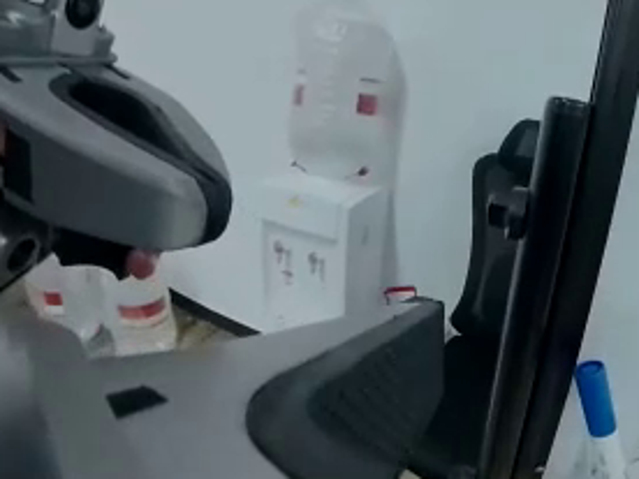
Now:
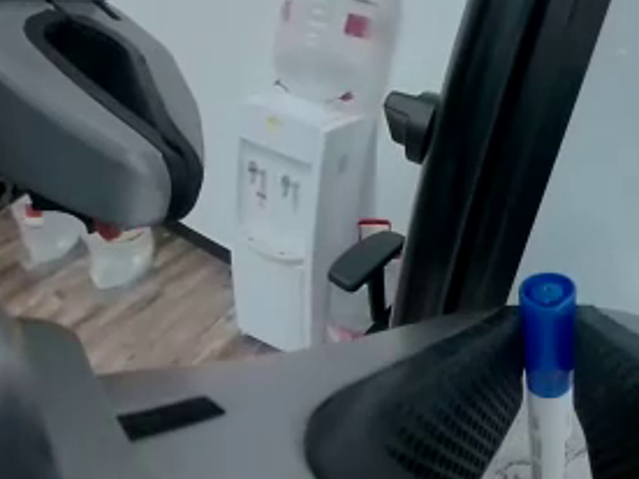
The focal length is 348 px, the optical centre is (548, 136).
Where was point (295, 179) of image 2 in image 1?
[321, 255]
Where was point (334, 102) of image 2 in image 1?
[352, 179]
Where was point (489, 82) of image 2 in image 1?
[562, 183]
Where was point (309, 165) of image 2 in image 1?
[334, 241]
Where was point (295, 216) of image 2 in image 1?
[323, 291]
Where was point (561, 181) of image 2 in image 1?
[614, 241]
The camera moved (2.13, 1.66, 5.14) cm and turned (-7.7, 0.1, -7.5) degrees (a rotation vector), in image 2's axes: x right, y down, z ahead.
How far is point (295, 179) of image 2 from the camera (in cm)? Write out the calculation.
Same point in image 1: (321, 255)
Lens distortion: too large to triangulate
Depth by eye ≈ 80.6 cm
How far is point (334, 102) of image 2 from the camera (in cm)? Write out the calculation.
Same point in image 1: (352, 179)
Lens distortion: too large to triangulate
Depth by eye ≈ 90.1 cm
